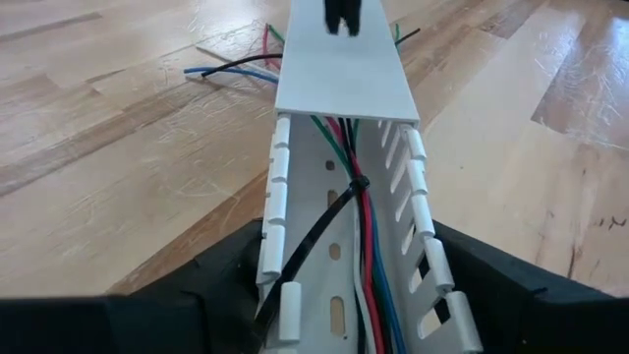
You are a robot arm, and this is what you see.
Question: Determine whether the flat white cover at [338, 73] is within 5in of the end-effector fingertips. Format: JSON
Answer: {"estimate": true}

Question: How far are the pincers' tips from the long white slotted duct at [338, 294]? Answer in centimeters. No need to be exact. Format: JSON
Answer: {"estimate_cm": 2}

